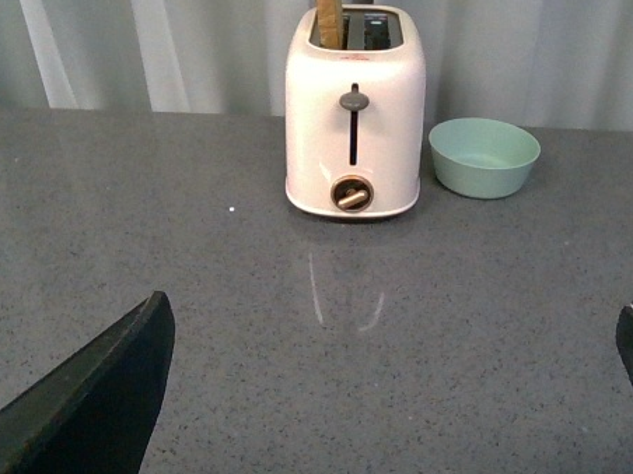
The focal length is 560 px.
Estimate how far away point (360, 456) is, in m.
0.341
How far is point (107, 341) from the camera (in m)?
0.083
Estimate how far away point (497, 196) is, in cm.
59.3
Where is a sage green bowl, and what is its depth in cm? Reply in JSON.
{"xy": [468, 147], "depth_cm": 67.1}
